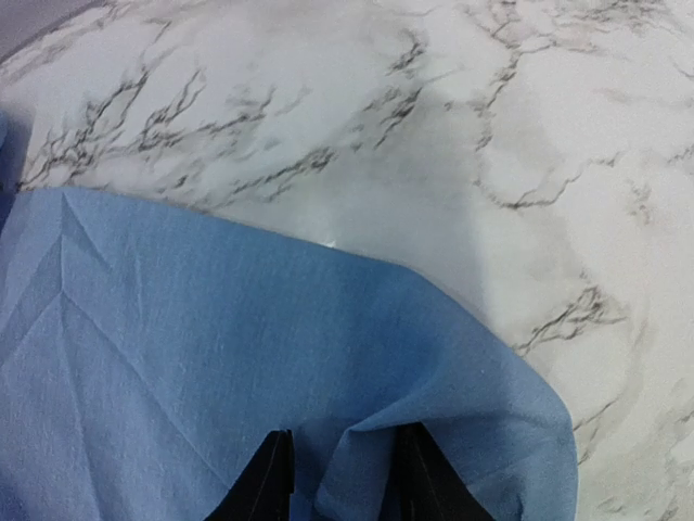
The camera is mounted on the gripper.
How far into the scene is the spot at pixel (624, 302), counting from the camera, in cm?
9.5
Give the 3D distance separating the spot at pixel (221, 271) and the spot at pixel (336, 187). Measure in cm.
4.1
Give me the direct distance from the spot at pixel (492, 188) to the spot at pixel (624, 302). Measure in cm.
5.8
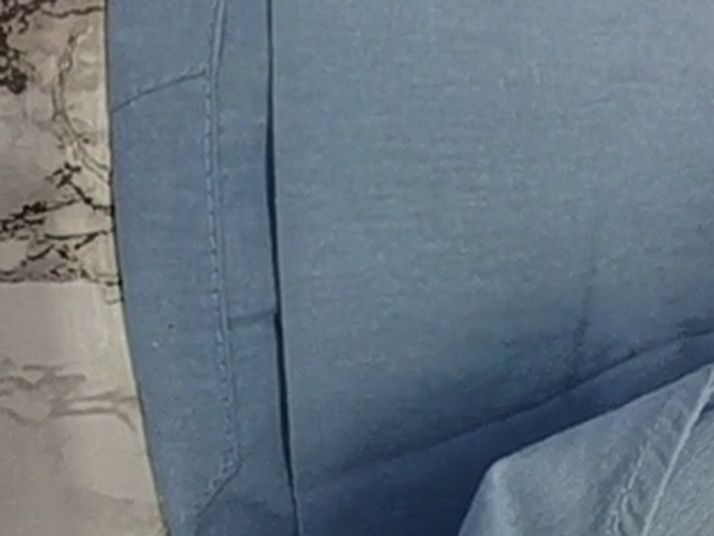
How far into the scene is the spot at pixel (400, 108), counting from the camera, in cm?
14.5
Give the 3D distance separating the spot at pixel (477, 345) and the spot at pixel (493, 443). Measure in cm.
2.2
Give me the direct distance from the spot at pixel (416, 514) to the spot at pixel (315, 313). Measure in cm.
4.8
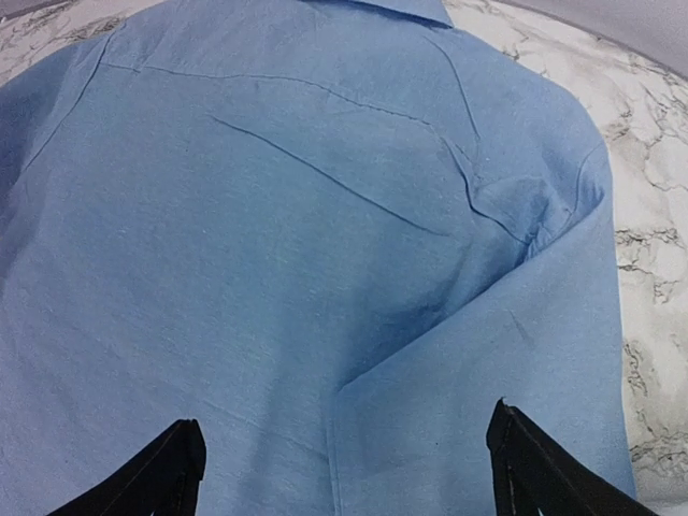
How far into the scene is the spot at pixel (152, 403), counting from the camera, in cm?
19.1
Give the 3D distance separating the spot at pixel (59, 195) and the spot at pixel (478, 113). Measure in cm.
31.4
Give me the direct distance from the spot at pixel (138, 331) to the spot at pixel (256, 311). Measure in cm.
7.9
